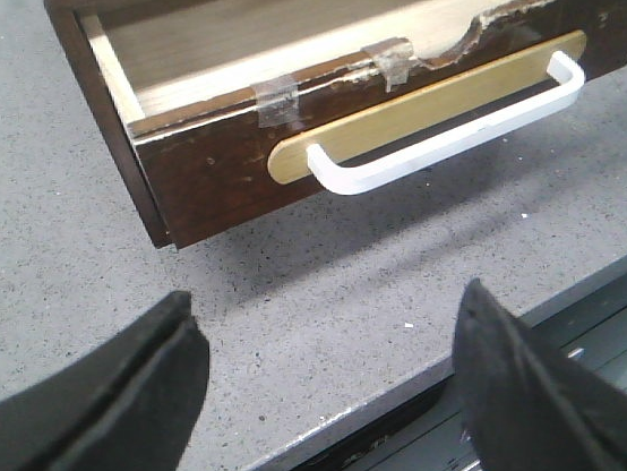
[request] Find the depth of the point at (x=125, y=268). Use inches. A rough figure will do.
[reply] 17 inches.
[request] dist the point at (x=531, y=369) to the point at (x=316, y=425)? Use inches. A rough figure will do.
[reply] 11 inches.
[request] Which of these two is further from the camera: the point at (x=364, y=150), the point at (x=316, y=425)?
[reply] The point at (x=316, y=425).
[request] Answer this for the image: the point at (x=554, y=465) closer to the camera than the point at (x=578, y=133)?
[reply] Yes.
